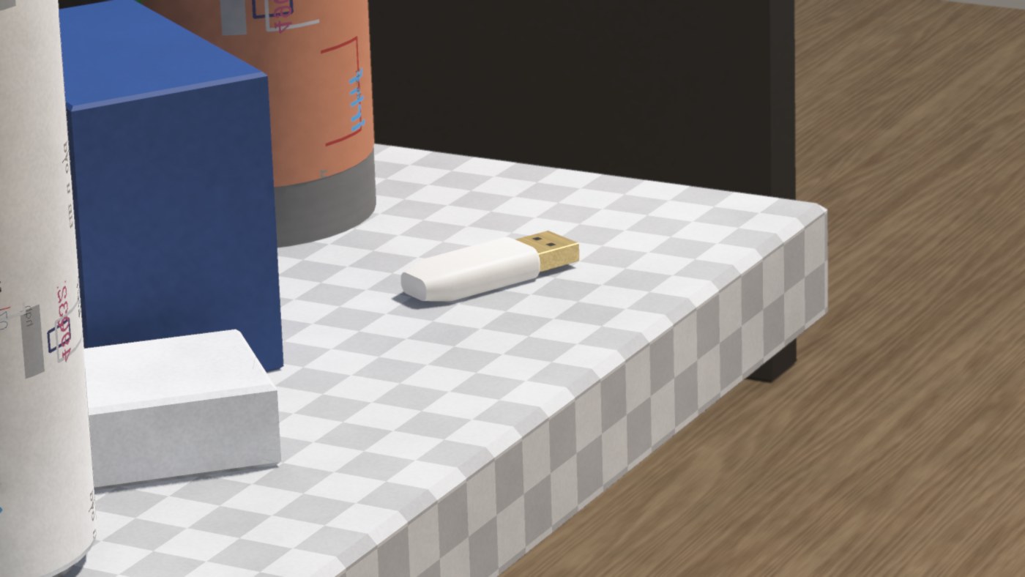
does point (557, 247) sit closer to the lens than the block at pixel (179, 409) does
No.
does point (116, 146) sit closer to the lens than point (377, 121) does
Yes.
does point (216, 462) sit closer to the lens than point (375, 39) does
Yes.
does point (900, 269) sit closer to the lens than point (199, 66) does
No.
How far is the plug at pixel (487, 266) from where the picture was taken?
Roughly 84.5 centimetres.
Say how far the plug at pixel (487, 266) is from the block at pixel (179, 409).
Around 12.0 centimetres.
